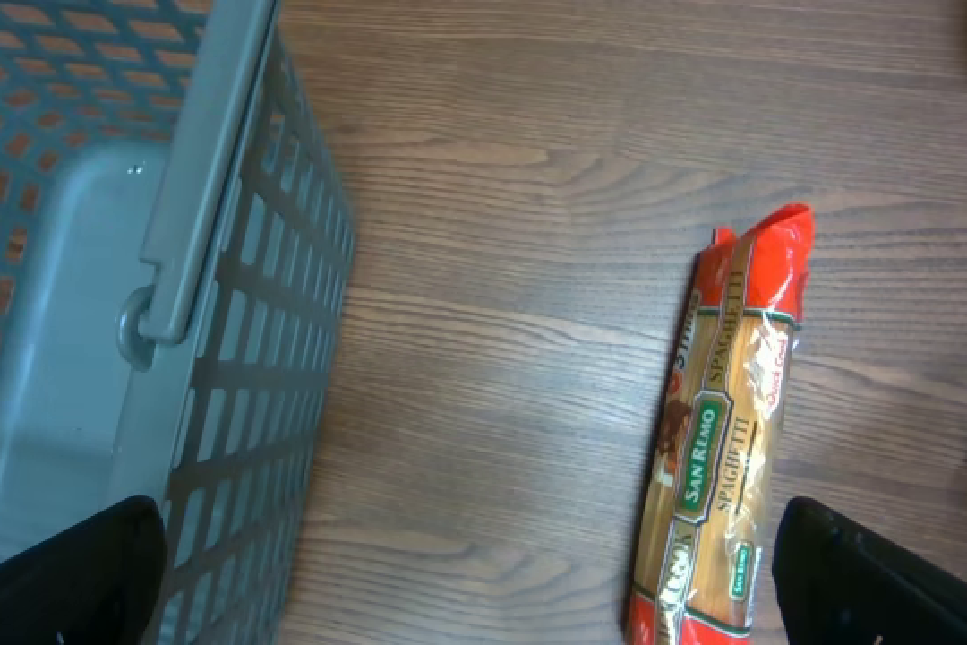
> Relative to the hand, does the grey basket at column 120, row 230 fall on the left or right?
left
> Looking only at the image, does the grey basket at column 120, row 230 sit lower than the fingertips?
no
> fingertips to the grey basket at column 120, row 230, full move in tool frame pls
left: 26.1 cm, down: 5.8 cm, forward: 35.9 cm
